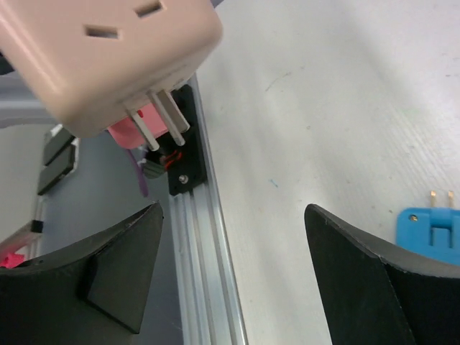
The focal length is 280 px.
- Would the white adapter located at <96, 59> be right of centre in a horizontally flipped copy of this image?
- yes
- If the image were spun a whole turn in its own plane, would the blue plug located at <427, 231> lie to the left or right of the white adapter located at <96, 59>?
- right
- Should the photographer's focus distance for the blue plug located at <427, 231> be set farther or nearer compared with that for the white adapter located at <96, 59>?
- farther
